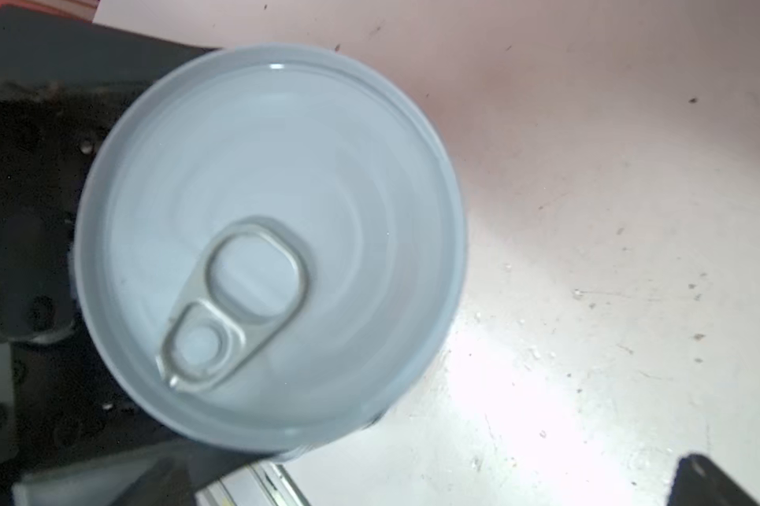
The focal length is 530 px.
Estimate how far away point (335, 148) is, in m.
0.111
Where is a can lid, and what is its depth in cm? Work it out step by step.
Pixel: (269, 237)
Edges: (74, 248), (464, 248)
Size in pixels = 464 − 74 = 390 px
Actual size ≈ 7.5 cm
Distance = focal length × actual size ÷ size in pixels = 530 × 7.5 ÷ 390 = 10.2 cm
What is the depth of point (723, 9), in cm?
24.2
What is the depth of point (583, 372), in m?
0.257
